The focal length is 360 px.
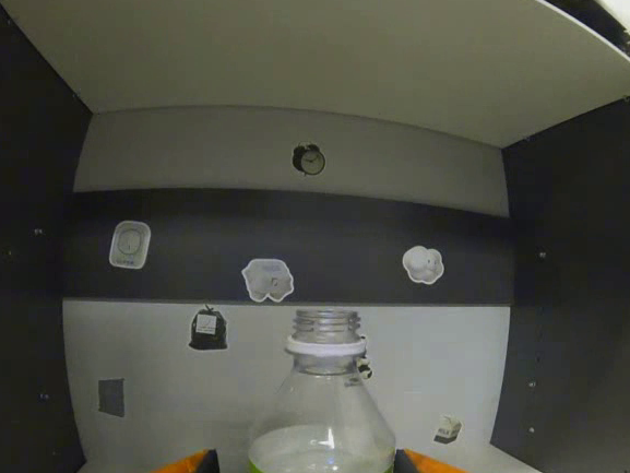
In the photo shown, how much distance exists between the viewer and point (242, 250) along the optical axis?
0.31 metres

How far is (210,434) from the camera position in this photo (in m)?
0.27

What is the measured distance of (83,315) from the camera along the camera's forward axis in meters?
0.27

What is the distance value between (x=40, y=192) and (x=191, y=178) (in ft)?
0.46

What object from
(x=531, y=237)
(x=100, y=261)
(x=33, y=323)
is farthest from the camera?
(x=531, y=237)

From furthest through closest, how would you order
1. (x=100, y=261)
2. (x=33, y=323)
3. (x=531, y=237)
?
(x=531, y=237) > (x=100, y=261) > (x=33, y=323)

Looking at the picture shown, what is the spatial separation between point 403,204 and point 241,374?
24.7cm

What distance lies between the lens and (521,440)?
281 millimetres

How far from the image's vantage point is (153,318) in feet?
0.91

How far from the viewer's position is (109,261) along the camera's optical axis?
27.9cm

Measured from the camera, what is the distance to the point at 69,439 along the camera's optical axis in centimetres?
21.9

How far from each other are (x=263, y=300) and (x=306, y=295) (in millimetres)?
39

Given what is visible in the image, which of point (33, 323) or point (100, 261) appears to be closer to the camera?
point (33, 323)

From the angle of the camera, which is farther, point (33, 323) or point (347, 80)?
point (347, 80)

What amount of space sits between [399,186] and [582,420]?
327 mm

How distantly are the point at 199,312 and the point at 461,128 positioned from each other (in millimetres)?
365

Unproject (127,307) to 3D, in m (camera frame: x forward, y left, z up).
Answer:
(0.275, 0.169, -0.065)

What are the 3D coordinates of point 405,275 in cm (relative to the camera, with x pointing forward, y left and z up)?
(33.9, -9.1, -4.2)

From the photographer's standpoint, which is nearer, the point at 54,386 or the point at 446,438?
the point at 54,386

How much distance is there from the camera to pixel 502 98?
0.29 m

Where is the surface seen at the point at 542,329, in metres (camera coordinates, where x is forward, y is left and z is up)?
(0.309, -0.248, -0.100)

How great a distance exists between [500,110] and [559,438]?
1.276 feet

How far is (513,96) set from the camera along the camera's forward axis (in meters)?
0.28
